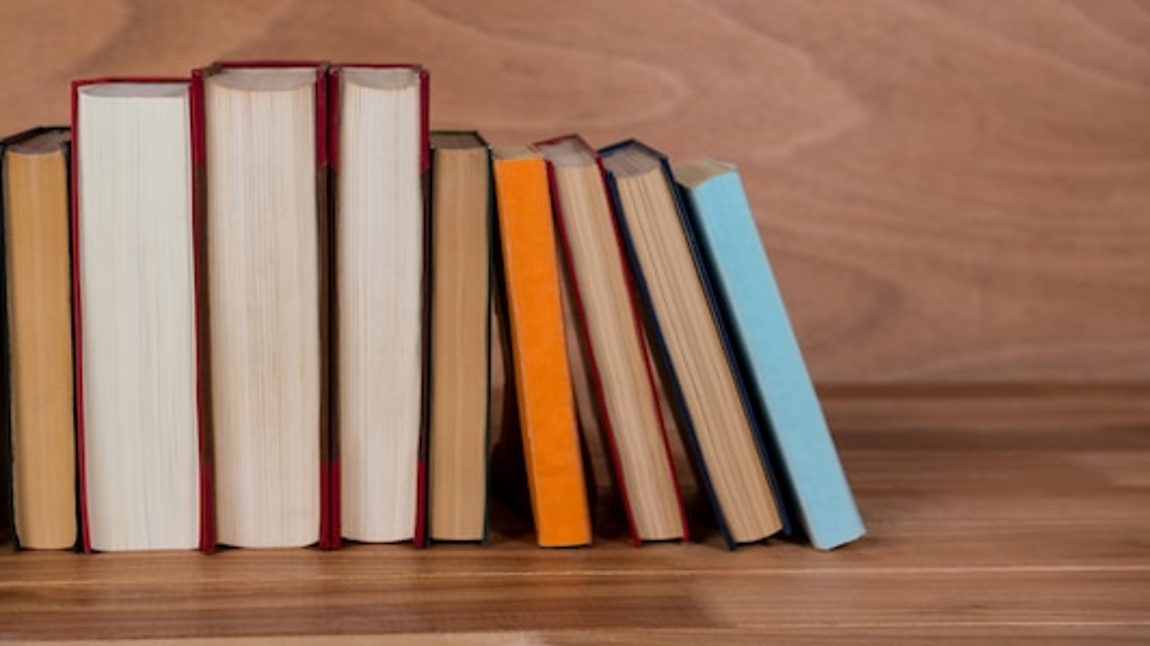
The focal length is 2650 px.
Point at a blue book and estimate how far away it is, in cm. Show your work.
Location: (692, 346)
Opposite edges: (623, 143), (757, 536)
Size in pixels = √((757 - 623)² + (536 - 143)²) = 415 px
True size ≈ 20.3 cm
Distance = focal length × true size / size in pixels = 2650 × 20.3 / 415 = 129.6 cm
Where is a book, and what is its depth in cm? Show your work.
Location: (266, 297)
Opposite edges: (258, 63), (271, 543)
Size in pixels = √((271 - 258)² + (543 - 63)²) = 480 px
True size ≈ 22.9 cm
Distance = focal length × true size / size in pixels = 2650 × 22.9 / 480 = 126.4 cm
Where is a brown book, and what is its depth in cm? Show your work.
Location: (42, 338)
Opposite edges: (37, 135), (46, 545)
Size in pixels = √((46 - 37)² + (545 - 135)²) = 410 px
True size ≈ 19.7 cm
Distance = focal length × true size / size in pixels = 2650 × 19.7 / 410 = 127.3 cm
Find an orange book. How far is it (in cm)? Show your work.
Location: (541, 351)
Opposite edges: (515, 147), (567, 545)
Size in pixels = √((567 - 515)² + (545 - 147)²) = 401 px
True size ≈ 19.5 cm
Distance = focal length × true size / size in pixels = 2650 × 19.5 / 401 = 128.9 cm
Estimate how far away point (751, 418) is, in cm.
129.7
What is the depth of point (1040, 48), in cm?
168.1
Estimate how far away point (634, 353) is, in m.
1.30
